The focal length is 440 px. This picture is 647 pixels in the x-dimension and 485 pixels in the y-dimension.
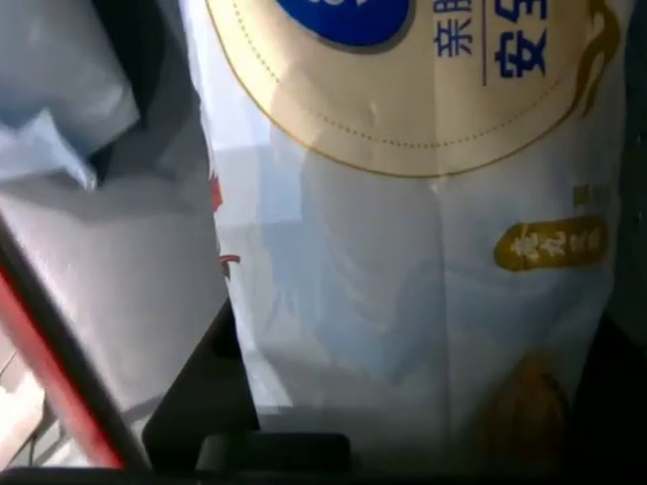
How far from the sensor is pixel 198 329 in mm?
192

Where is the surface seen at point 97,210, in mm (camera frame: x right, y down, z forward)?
(-89, -13, 185)

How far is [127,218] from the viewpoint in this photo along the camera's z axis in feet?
0.615

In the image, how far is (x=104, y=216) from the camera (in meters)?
0.185

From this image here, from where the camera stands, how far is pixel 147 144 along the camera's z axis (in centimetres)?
19.2

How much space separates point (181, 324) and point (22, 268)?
6.1 centimetres

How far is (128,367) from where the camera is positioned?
183mm

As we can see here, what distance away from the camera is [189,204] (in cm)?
19.6

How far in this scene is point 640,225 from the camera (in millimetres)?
259

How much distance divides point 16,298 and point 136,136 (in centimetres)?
7.7

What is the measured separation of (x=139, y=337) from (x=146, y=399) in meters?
0.025

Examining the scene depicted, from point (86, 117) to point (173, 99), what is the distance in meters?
0.034

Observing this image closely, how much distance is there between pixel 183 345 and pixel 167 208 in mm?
58

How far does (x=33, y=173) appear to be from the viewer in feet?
0.589

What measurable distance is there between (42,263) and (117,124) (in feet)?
0.203

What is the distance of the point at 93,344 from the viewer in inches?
7.17

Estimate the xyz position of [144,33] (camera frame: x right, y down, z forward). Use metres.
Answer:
(-0.074, -0.087, 0.191)

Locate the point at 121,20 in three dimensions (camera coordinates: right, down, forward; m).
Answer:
(-0.082, -0.091, 0.190)
